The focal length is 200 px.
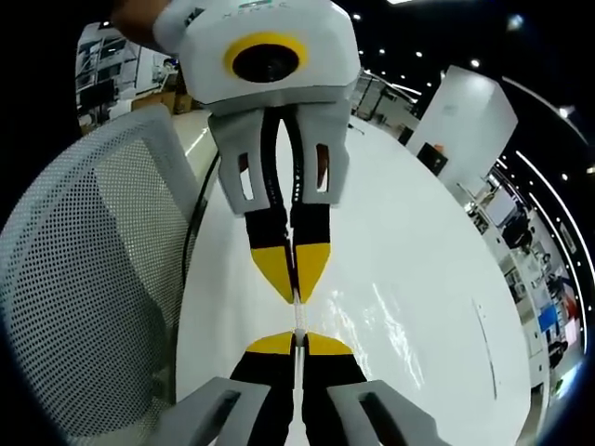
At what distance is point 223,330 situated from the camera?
6.57 inches

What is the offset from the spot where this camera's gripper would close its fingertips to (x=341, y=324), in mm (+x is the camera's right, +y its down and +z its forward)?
(40, 49, 83)

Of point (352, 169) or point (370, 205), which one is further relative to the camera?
point (352, 169)

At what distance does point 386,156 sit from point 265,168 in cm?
87.1

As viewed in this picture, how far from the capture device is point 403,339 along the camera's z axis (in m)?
0.217

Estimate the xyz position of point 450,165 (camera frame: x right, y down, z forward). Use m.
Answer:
(2.184, -1.005, 2.054)

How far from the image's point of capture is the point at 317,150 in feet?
0.322

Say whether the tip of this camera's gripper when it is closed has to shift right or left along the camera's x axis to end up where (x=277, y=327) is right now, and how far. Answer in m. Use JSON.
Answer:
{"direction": "left", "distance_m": 0.032}

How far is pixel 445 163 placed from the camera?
204.4cm

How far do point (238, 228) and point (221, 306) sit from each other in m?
0.110

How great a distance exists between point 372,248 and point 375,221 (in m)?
0.083

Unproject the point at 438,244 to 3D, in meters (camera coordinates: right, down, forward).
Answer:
(0.370, 0.023, 0.422)

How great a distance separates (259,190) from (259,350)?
8.6cm

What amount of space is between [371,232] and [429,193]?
58.6cm

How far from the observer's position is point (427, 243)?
40.0 centimetres

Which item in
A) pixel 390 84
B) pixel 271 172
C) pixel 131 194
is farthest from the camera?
pixel 390 84

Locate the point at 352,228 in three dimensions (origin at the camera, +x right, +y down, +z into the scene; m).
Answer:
(0.096, -0.014, 0.335)

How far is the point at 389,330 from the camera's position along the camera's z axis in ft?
0.726

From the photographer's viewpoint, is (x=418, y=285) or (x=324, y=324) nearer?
(x=324, y=324)

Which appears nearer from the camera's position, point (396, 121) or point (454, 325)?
point (454, 325)

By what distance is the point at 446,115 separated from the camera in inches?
75.10

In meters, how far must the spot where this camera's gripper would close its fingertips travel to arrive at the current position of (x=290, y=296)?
0.021

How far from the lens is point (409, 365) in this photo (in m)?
0.191

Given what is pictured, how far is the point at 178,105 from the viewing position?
2.344m

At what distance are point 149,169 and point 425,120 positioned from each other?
355.0 centimetres

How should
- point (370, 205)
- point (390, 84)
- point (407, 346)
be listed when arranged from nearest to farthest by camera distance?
point (407, 346)
point (370, 205)
point (390, 84)

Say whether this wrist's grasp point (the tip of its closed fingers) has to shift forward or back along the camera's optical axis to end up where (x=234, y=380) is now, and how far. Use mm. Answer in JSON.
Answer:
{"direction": "back", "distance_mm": 73}
